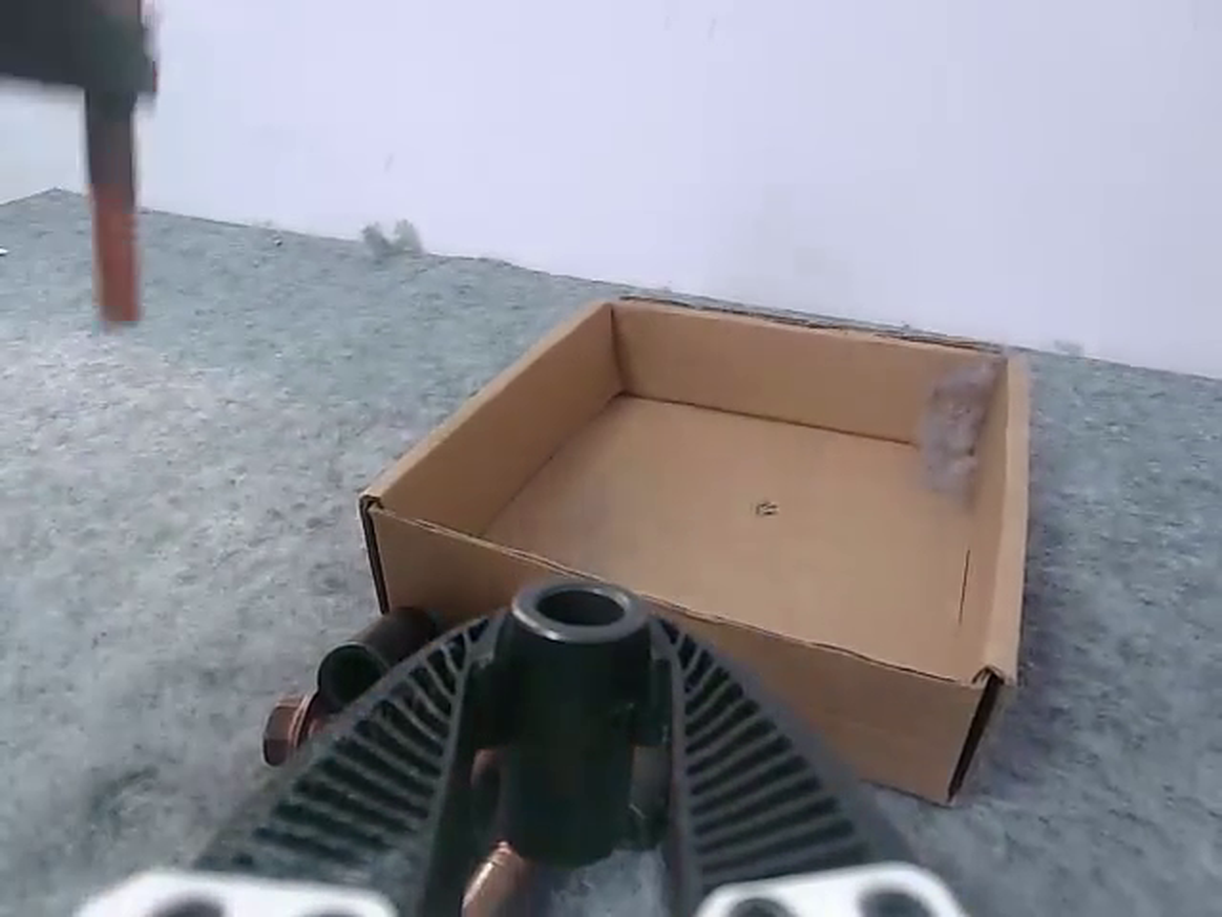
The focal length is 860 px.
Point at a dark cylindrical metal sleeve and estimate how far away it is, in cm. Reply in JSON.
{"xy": [575, 639], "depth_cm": 10.7}
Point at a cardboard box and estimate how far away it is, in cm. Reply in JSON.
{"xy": [718, 463], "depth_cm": 30.6}
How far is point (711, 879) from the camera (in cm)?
7.7
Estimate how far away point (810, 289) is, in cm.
42.2
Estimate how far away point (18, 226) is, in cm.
55.2
